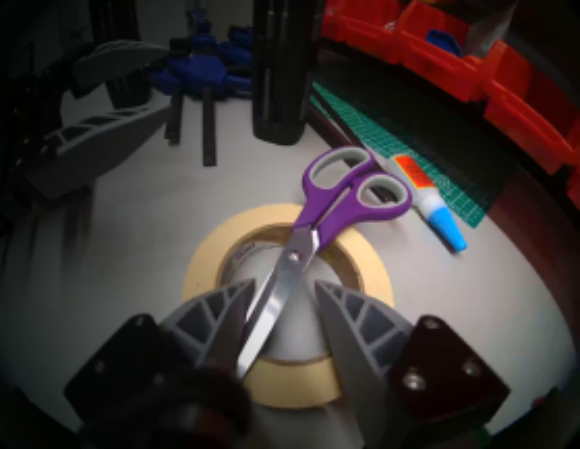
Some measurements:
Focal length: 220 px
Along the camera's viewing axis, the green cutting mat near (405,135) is 28.4 centimeters out.
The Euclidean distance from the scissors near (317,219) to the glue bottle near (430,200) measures 11.5 centimeters.
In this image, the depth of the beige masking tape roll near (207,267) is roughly 11.9 centimeters.
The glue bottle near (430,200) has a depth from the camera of 17.9 centimeters.
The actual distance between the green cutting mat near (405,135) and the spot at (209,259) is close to 29.7 centimeters.
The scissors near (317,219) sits 13.5 centimeters from the camera.
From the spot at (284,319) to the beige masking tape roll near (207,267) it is 5.4 centimeters.
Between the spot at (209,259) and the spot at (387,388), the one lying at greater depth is the spot at (209,259).
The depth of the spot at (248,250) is 14.6 centimeters.
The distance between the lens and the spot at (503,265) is 16.4 centimeters.
